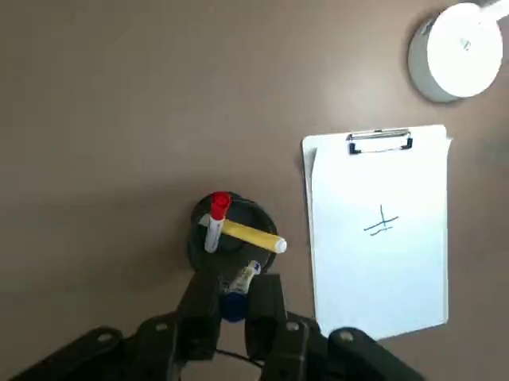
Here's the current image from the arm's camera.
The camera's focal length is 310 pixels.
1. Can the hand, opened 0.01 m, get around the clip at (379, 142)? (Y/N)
N
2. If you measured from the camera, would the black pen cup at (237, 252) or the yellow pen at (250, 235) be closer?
The yellow pen, it seems.
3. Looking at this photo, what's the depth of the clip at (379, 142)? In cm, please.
Around 42.0 cm.
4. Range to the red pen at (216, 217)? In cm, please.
That's 27.8 cm.
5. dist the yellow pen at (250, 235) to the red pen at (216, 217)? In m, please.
Close to 0.049 m.
